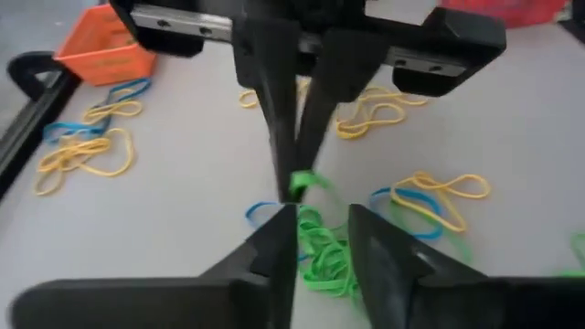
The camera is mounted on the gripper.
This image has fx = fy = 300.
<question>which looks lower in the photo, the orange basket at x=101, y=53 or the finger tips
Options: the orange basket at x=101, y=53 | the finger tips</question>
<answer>the finger tips</answer>
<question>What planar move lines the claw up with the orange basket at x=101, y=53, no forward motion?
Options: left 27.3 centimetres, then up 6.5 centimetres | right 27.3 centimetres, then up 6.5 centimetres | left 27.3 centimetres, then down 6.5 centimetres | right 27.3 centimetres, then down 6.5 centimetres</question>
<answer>left 27.3 centimetres, then up 6.5 centimetres</answer>
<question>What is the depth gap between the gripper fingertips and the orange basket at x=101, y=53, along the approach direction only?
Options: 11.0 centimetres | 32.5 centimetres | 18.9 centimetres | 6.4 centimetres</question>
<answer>32.5 centimetres</answer>
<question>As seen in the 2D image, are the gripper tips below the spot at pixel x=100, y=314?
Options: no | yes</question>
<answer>no</answer>
